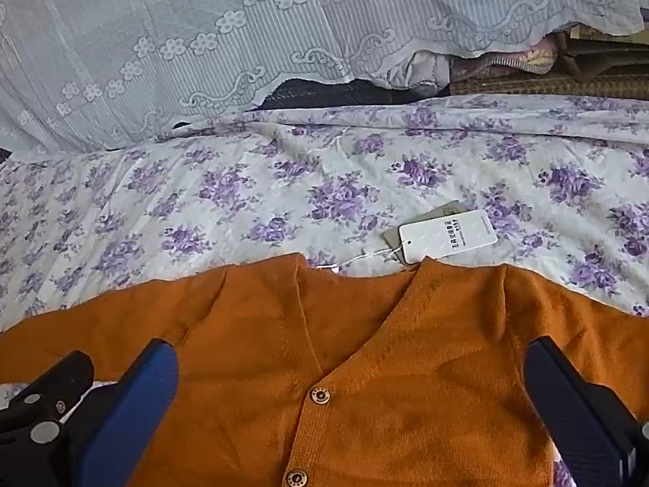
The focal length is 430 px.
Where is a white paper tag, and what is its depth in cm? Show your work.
Location: (436, 238)
Opposite edges: (401, 245), (492, 225)
Size in pixels = √((492 − 401)² + (245 − 225)²) = 93 px
Actual size ≈ 8.6 cm
Distance = focal length × actual size ÷ size in pixels = 430 × 8.6 ÷ 93 = 39.8 cm
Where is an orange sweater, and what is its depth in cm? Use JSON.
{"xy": [343, 478], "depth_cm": 22.2}
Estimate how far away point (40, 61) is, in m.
0.670
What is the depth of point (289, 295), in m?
0.358
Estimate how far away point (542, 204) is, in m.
0.379
